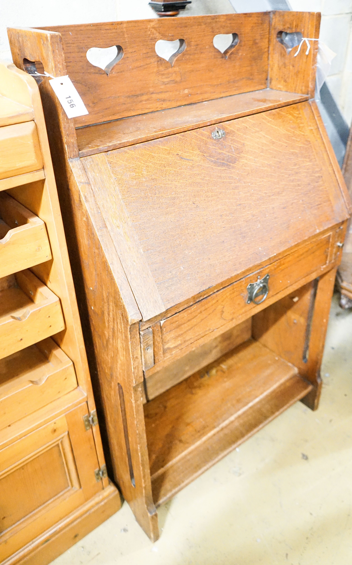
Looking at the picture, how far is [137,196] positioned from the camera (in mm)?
1019

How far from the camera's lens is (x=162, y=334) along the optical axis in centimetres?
103

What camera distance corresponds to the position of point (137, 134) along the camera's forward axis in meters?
1.06

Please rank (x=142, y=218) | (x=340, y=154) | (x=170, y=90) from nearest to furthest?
1. (x=142, y=218)
2. (x=170, y=90)
3. (x=340, y=154)

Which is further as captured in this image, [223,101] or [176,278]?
[223,101]

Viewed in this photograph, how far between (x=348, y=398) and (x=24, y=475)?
1419 millimetres

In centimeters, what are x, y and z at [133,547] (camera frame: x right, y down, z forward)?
(-14, 88, 141)

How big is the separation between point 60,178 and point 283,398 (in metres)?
1.29

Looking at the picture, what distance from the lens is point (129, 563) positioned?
1.36m

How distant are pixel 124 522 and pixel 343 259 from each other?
5.20ft

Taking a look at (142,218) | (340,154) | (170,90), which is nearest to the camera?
(142,218)

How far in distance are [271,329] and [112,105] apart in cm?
123

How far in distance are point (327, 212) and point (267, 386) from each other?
2.72 feet

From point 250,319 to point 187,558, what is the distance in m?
1.04

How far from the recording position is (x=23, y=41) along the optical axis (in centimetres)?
91

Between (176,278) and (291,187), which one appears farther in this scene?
(291,187)

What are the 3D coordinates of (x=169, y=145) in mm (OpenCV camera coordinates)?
(-17, -355, 1100)

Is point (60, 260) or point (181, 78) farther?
point (181, 78)

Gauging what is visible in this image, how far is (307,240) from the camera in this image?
4.25 ft

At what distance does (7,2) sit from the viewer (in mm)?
1125

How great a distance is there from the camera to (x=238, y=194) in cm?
119

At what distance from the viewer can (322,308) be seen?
1648 mm

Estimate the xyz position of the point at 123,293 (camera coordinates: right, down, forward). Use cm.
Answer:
(-12, 2, 93)
